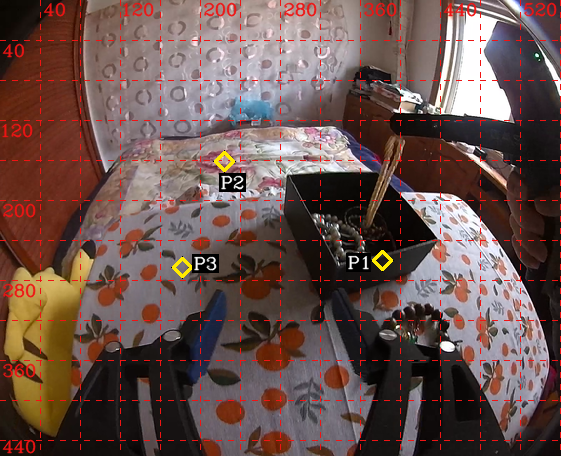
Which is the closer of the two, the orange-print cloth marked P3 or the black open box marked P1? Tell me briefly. The black open box.
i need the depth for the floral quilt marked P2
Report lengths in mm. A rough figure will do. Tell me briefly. Its depth is about 951 mm.
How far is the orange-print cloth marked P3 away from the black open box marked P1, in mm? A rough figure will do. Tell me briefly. ~188 mm
